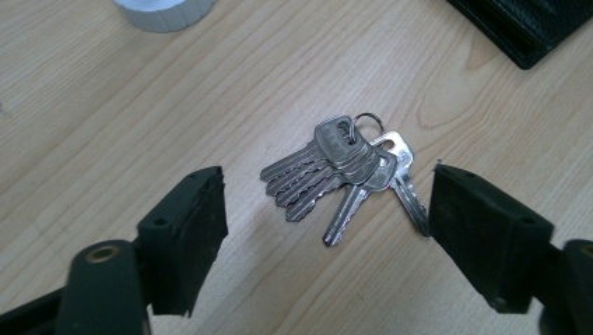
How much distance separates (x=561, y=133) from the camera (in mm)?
149

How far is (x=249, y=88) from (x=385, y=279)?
11.4 centimetres

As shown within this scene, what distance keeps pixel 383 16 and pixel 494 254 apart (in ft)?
0.47

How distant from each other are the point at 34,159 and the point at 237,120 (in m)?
0.10

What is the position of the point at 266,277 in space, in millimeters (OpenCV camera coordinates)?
(-14, 49, 137)

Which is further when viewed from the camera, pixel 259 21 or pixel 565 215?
pixel 259 21

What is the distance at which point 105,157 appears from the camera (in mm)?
152

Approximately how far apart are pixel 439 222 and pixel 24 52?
0.736 ft

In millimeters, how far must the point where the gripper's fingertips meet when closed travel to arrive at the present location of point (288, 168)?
38

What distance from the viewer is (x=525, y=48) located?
151 mm

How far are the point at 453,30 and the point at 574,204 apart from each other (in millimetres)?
105

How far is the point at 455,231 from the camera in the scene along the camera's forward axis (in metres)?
0.09

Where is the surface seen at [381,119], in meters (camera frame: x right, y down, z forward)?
(0.043, -0.024, 0.153)

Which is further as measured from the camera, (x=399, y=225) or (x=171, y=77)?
(x=171, y=77)

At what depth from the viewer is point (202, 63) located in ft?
0.54

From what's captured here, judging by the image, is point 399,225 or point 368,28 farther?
point 368,28

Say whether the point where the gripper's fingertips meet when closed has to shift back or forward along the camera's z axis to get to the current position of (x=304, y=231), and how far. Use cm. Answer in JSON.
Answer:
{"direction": "forward", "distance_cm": 2.8}

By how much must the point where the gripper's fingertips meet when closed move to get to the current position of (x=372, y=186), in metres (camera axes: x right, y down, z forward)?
(0.026, 0.001, 0.030)

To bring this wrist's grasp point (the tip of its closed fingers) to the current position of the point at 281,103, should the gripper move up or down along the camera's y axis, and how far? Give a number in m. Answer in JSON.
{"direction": "up", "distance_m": 0.040}

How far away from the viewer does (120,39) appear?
16.8cm

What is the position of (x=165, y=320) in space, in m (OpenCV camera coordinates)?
(-0.058, 0.068, 0.133)

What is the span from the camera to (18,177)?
150mm

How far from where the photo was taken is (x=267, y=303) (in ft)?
0.44

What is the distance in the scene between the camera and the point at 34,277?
139mm

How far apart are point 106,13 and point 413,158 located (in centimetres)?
18.7
